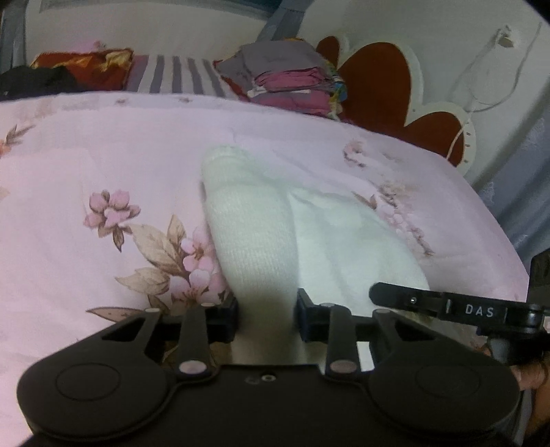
What's the as-the-crow-flies distance from the point at (149, 329) to the point at (323, 116) in meters? A rough figure will do. Leave out the unit.
Answer:
1.27
the depth at the point at (357, 242) in meters? A rough figure will do. Leave out the unit.
Answer:
0.22
In this photo, does the point at (228, 400) lie less than 0.1m from the point the shot was taken from?
Answer:
Yes
camera to the point at (367, 180) distance pls
Give it in meters. A rough figure will do. Leave out the unit.
Answer:
0.39
depth of the point at (333, 40)
Give it in meters. A rough figure will do. Leave out the unit.
Answer:
1.32
